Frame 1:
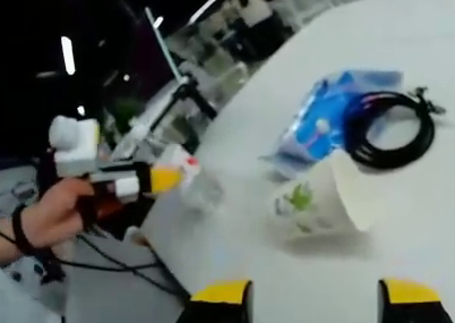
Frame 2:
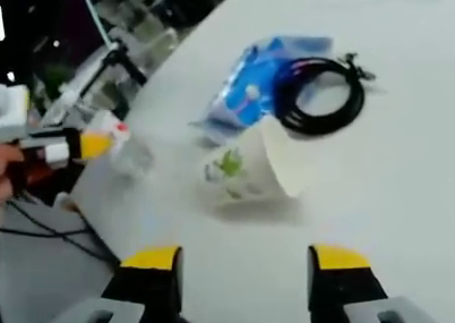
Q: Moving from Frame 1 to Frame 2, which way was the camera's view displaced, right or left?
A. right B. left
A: A
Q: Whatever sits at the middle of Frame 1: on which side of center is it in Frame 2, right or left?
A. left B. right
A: A
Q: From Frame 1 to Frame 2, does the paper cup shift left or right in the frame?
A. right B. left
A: B
